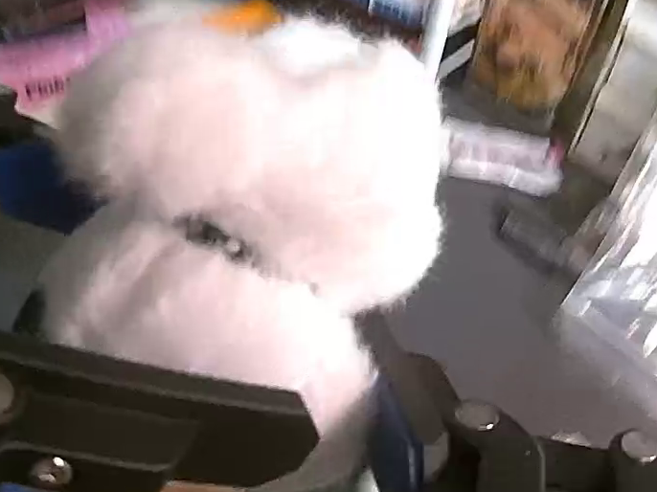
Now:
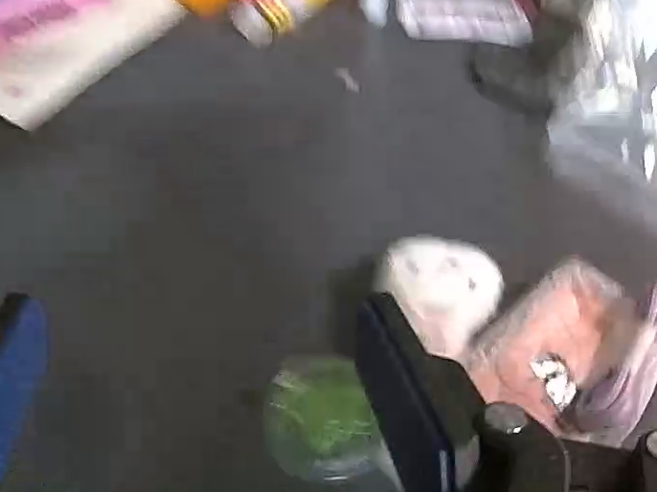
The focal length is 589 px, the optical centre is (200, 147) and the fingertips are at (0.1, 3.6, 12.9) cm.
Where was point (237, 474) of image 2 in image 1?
out of view
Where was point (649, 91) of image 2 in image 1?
out of view
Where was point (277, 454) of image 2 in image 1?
out of view
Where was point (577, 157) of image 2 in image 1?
[585, 326]
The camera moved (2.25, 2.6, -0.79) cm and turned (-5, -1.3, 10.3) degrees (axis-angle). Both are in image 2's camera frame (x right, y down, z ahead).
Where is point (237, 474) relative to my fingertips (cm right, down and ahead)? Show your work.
Match in image 1: out of view, so can't triangulate
Depth by eye: about 17.6 cm
Right of the camera: about 1.3 cm
Down from the camera: about 11.0 cm
From the fingertips = (right, down, depth) - fingertips = (1.3, 11.0, 17.6) - (0.1, 3.6, 12.9) = (1.2, 7.4, 4.7) cm
Would the fingertips close on that exact spot? no
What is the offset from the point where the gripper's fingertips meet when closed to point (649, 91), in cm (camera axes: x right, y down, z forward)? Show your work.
Match in image 1: out of view, so can't triangulate
Depth by eye: about 21.3 cm
Right of the camera: about 20.8 cm
Down from the camera: about -2.6 cm
From the fingertips = (right, down, depth) - fingertips = (20.8, -2.6, 21.3) - (0.1, 3.6, 12.9) = (20.7, -6.2, 8.4) cm
Would the fingertips close on that exact spot? no
